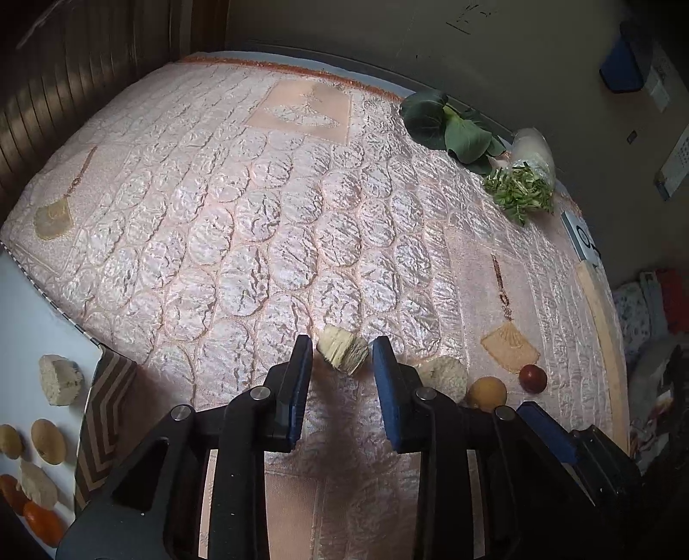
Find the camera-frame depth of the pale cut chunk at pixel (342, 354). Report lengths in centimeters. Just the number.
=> 11.3
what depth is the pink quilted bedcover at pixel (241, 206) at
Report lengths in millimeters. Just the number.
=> 161
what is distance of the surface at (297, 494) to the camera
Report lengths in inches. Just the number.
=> 3.8
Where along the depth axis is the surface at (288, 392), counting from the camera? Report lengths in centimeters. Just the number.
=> 8.1
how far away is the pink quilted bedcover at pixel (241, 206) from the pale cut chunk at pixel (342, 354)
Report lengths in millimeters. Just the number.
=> 114
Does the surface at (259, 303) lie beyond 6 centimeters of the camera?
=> Yes.
